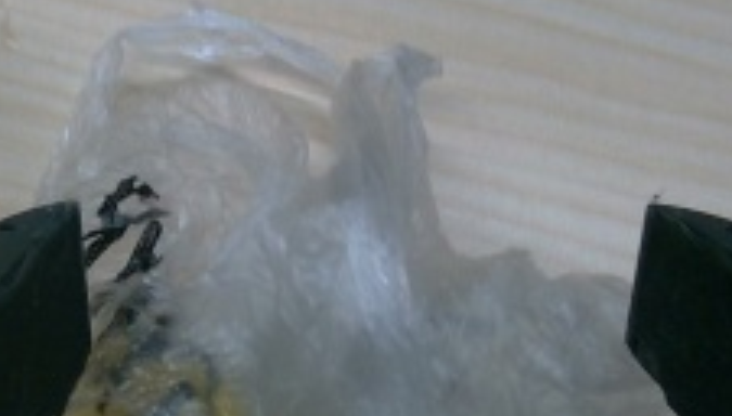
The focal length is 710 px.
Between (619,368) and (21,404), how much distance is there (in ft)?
0.31

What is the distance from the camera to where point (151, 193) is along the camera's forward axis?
0.15 m

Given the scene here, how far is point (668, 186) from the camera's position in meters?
0.17

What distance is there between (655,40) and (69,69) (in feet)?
0.49

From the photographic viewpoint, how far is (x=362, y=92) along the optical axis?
0.553 ft

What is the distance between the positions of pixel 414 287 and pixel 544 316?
24mm

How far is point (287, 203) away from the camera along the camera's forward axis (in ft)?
0.48

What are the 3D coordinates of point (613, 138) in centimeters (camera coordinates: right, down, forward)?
(5.8, -1.7, 17.4)

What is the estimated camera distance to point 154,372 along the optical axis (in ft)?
0.33

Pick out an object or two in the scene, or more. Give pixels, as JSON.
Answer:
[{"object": "crumpled clear plastic wrapper", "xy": [372, 274]}]

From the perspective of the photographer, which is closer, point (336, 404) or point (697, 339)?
point (697, 339)

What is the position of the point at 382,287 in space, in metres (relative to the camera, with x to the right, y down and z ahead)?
(0.003, 0.015, 0.132)

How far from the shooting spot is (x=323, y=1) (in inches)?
7.34

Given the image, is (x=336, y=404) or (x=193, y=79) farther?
(x=193, y=79)

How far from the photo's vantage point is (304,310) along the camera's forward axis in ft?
0.41

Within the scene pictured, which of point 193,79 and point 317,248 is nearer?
point 317,248

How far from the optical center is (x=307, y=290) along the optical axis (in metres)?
0.13

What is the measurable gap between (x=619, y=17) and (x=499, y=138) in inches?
2.05
